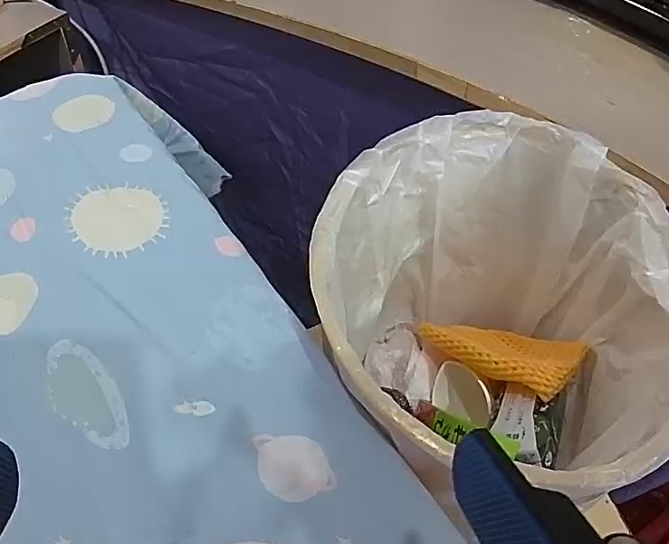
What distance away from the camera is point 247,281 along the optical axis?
32.0 centimetres

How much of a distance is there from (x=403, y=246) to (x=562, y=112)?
15.8 centimetres

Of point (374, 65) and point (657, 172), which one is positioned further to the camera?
point (374, 65)

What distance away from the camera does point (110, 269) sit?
31.3 centimetres

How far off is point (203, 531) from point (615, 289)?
1.004ft

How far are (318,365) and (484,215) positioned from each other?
197 mm

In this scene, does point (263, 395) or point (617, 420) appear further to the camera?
point (617, 420)

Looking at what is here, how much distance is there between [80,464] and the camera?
239mm

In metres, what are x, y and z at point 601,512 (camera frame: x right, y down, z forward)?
(0.267, 0.225, 0.458)

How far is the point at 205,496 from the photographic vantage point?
23.9 centimetres

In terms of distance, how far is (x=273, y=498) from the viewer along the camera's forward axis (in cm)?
24.3

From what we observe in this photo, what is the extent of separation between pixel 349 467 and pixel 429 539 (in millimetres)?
53

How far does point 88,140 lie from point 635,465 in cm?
41.7

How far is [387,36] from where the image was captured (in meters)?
0.430

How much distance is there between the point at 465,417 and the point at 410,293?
0.110 m

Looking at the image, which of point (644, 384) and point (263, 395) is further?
point (644, 384)

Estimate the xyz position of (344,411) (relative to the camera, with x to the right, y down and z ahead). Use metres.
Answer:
(0.006, 0.070, 0.277)

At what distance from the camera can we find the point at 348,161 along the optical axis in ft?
2.110

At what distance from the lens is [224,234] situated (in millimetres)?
342

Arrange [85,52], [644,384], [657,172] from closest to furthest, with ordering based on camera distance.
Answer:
[644,384] < [657,172] < [85,52]

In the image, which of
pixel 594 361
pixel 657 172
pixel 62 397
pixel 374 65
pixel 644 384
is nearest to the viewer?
pixel 62 397

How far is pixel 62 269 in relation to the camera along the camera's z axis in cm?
31.0

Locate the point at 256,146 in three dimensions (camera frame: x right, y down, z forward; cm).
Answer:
(-10.0, -16.7, 72.0)
